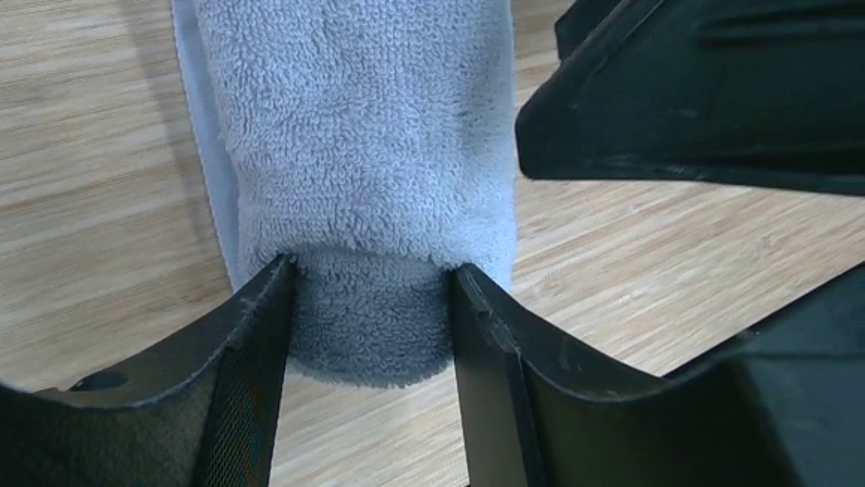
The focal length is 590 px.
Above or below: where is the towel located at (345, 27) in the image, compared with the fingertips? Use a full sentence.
In the image, the towel located at (345, 27) is above the fingertips.
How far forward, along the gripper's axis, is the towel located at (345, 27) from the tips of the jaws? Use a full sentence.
The fingertips would come level with the towel located at (345, 27) after a forward move of 29 millimetres.
